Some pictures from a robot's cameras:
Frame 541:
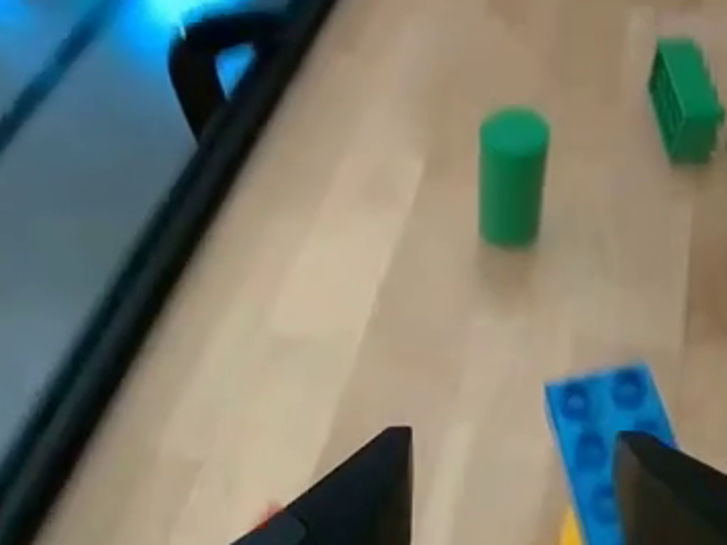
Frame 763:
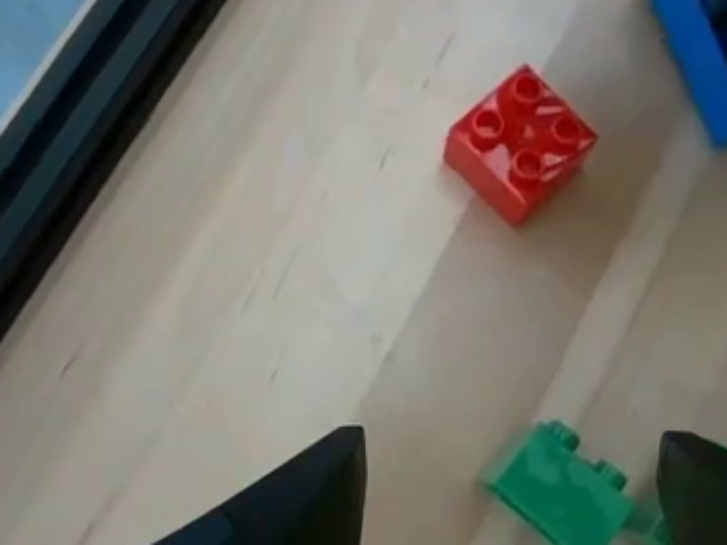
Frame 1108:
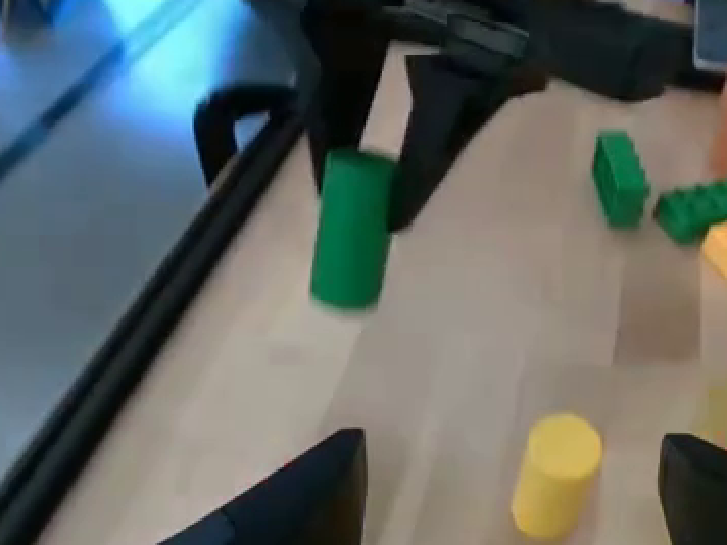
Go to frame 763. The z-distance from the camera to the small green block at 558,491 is 16 cm.
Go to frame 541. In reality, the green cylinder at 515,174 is 3 cm wide.
